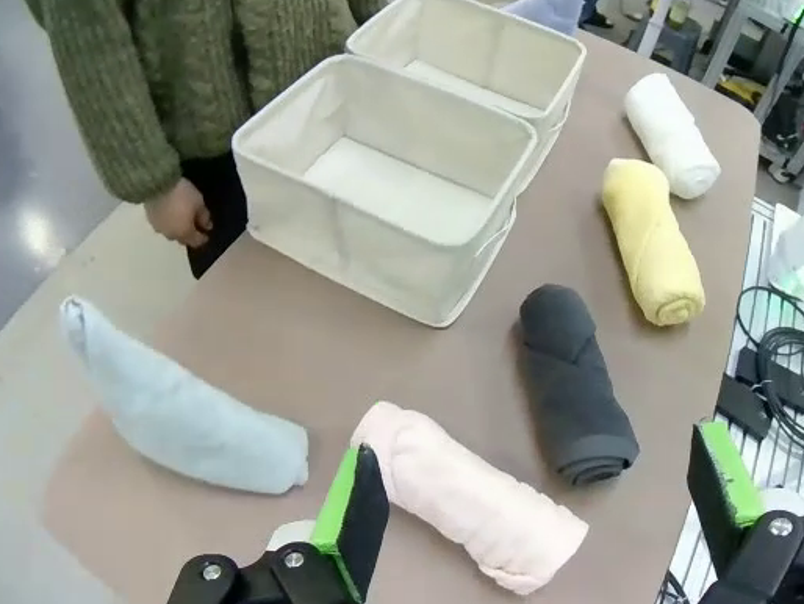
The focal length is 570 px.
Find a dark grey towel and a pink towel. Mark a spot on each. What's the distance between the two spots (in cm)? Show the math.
Dark grey towel: pixel (584, 429), depth: about 50.3 cm
Pink towel: pixel (512, 529), depth: about 43.7 cm
Gap across the image: about 9.7 cm
Depth gap = 50.3 - 43.7 = 6.6 cm
Total distance = sqrt(gap across the image^2 + depth gap^2) = sqrt(9.7^2 + 6.6^2) = 11.7 cm
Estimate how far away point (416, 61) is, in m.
0.881
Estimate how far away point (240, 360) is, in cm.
55.7
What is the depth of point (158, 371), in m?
0.391
